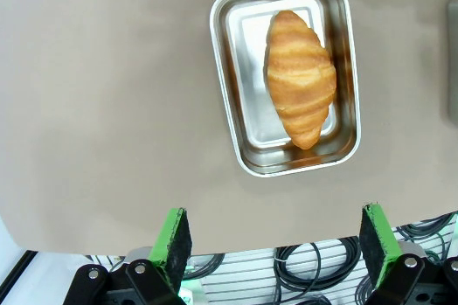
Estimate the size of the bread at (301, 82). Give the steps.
True size: about 14.2 cm
Edges: (295, 13), (308, 147)
Apparent size = sqrt((308 - 295)^2 + (147 - 13)^2) = 135 px
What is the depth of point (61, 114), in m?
0.335
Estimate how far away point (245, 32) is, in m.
0.322
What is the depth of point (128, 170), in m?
0.365
